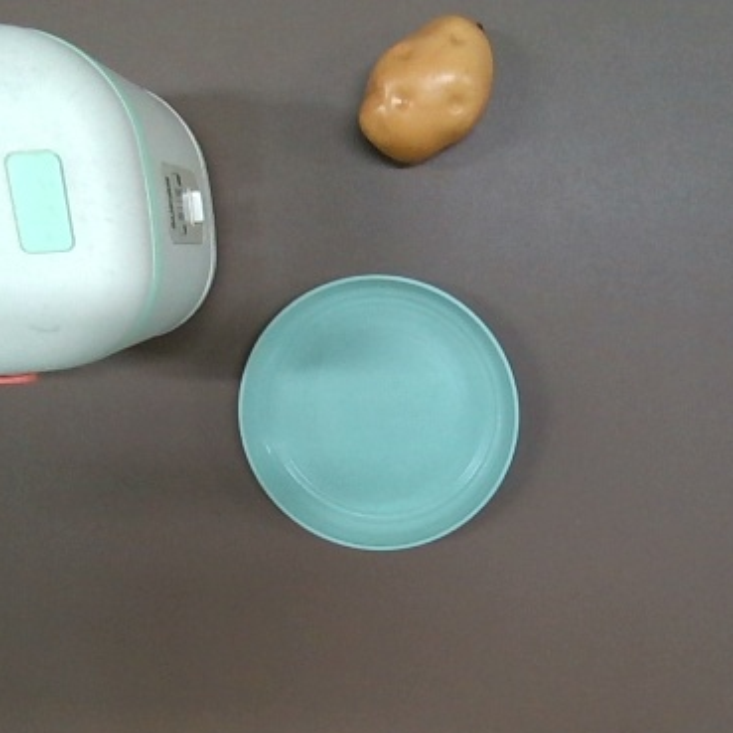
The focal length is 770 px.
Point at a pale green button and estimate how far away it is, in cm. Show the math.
Pixel: (36, 175)
Endpoints: (31, 151), (48, 251)
Apparent span = sqrt((48 - 31)^2 + (251 - 151)^2) = 101 px
Real span: about 4.4 cm
Depth = focal length * real span / apparent span = 770 * 4.4 / 101 = 33.5 cm
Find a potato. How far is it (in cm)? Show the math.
Pixel: (430, 88)
Endpoints: (365, 132), (490, 51)
Apparent span = sqrt((490 - 365)^2 + (132 - 51)^2) = 149 px
Real span: about 8.8 cm
Depth = focal length * real span / apparent span = 770 * 8.8 / 149 = 45.5 cm
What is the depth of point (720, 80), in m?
0.491
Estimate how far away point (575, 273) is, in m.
0.529
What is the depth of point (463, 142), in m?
0.508
